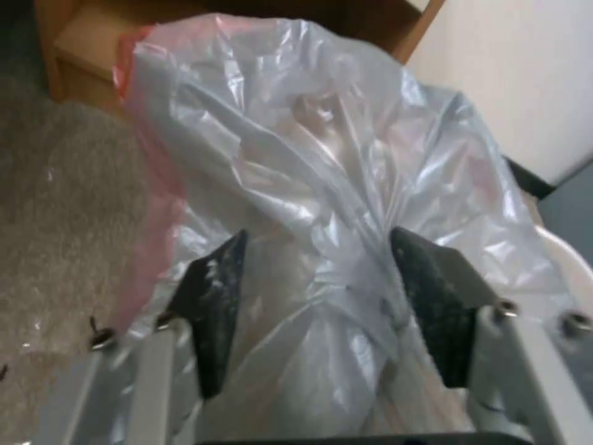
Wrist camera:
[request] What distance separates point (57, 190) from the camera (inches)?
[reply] About 14.8 inches.
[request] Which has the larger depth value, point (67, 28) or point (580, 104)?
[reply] Point (580, 104).
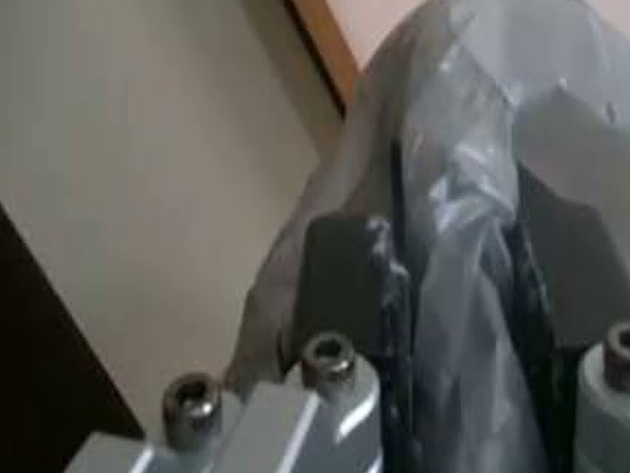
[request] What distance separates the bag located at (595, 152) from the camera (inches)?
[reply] About 5.7 inches.
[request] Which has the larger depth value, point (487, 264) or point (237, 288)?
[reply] Point (237, 288).
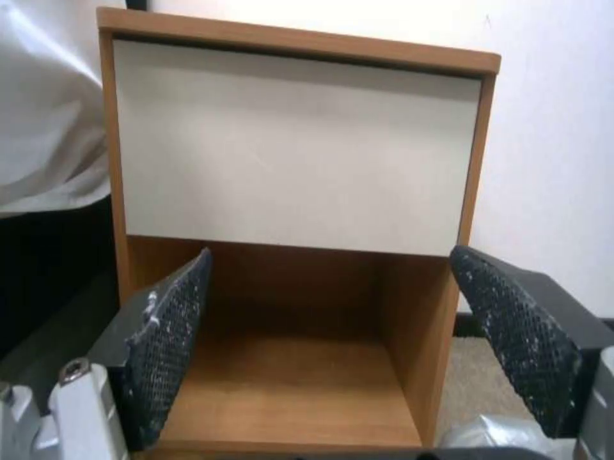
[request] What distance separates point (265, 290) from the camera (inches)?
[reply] About 27.1 inches.
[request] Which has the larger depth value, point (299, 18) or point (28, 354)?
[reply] Point (299, 18).
